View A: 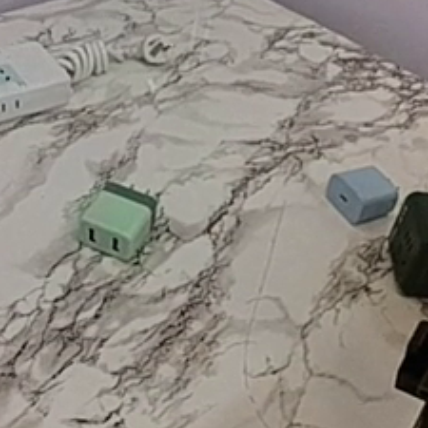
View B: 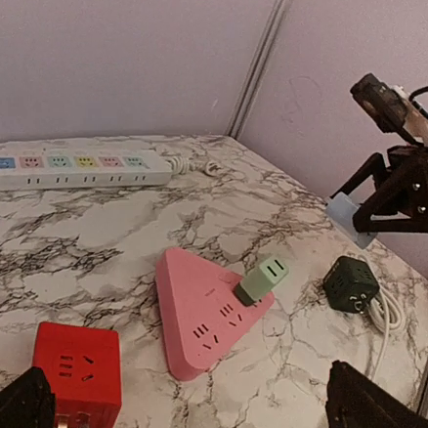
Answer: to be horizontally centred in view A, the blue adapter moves left.
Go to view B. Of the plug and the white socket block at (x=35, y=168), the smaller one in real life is the plug.
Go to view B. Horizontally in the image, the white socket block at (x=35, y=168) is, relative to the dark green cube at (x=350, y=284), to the left.
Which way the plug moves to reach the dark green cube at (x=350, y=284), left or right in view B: right.
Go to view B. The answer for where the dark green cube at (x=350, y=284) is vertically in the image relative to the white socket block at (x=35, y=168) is down.
